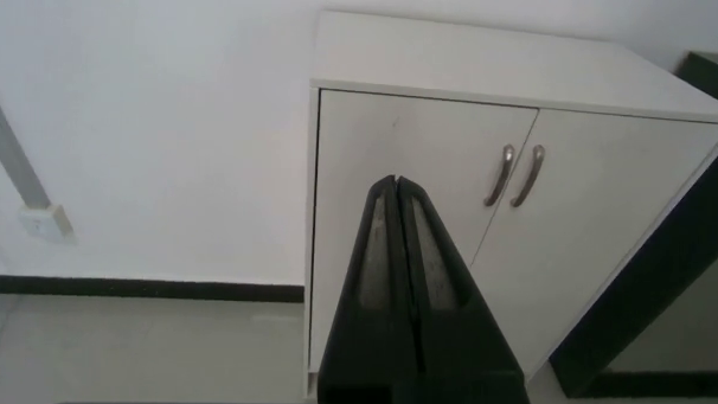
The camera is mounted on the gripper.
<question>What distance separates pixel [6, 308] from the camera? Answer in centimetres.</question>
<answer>Around 104.6 centimetres.</answer>
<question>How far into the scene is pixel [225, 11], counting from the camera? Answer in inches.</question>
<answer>Around 25.7 inches.</answer>
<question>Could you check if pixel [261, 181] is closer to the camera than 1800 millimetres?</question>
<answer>Yes.</answer>
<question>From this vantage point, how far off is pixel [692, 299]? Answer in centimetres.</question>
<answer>Around 73.5 centimetres.</answer>
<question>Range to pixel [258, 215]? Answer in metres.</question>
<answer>Around 0.938 metres.</answer>
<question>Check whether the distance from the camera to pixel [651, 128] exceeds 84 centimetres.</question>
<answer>No.</answer>
